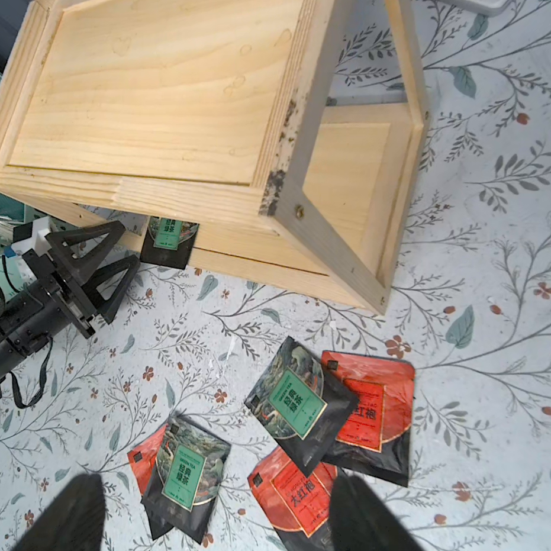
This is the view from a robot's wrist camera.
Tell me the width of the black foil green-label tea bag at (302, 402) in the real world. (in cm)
8.7 centimeters.
